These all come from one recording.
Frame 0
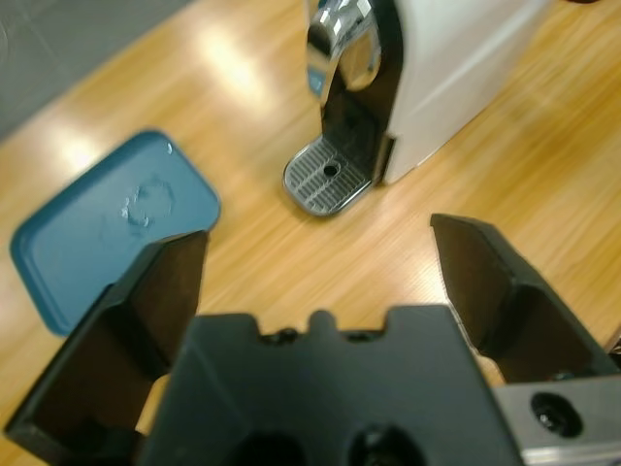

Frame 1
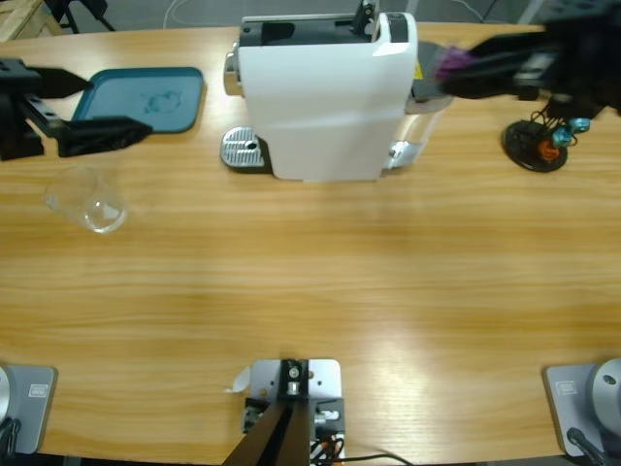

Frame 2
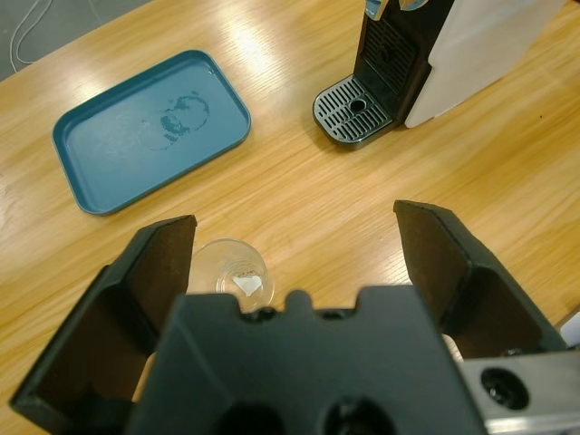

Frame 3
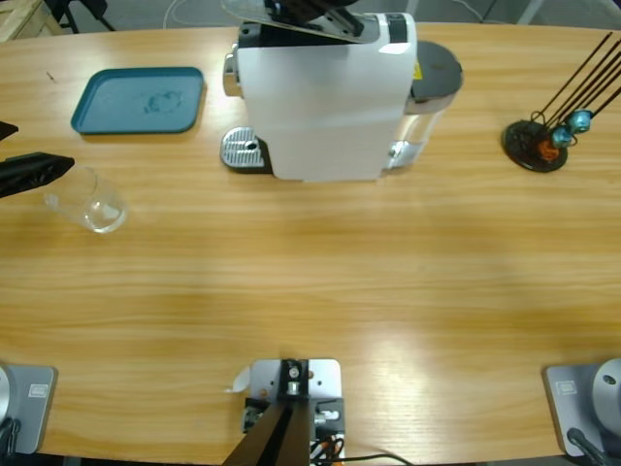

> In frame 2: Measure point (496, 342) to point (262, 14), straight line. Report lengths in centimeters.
The actual distance between point (496, 342) and point (262, 14) is close to 50.5 cm.
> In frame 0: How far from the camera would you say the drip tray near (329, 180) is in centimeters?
The drip tray near (329, 180) sits 32.1 cm from the camera.
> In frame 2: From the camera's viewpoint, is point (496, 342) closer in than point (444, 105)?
Yes.
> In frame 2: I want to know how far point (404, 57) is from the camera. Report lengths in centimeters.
The camera is separated from point (404, 57) by 25.6 cm.
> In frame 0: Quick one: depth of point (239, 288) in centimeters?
Point (239, 288) is at a depth of 32.3 cm.
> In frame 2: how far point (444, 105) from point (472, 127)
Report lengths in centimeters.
The straight-line distance between point (444, 105) and point (472, 127) is 5.0 cm.
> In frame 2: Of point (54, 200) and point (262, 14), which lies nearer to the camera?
When point (54, 200) and point (262, 14) are compared by distance to the camera, the closer is point (54, 200).
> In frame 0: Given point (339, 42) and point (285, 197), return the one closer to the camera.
When point (339, 42) and point (285, 197) are compared by distance to the camera, the closer is point (339, 42).
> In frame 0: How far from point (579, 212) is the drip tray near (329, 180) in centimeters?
Between the drip tray near (329, 180) and point (579, 212), the distance is 28.3 cm.
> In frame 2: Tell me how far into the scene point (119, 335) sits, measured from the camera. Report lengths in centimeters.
From the lens, point (119, 335) is about 7.5 cm away.
